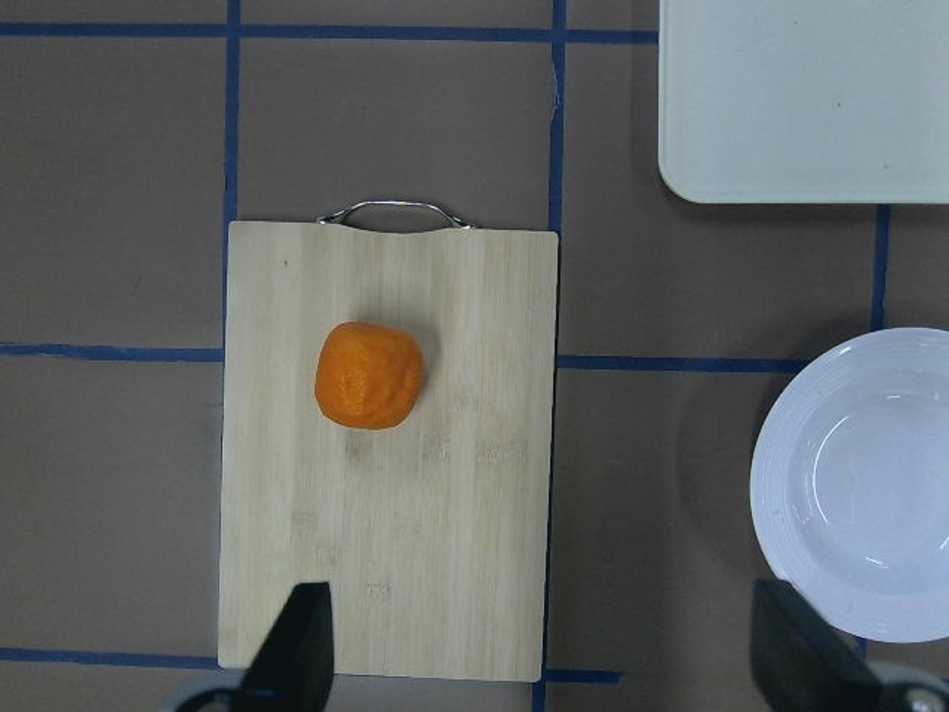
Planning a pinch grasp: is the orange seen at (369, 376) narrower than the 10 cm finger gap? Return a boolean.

True

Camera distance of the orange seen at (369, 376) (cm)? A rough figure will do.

The camera is 44 cm from the orange seen at (369, 376).

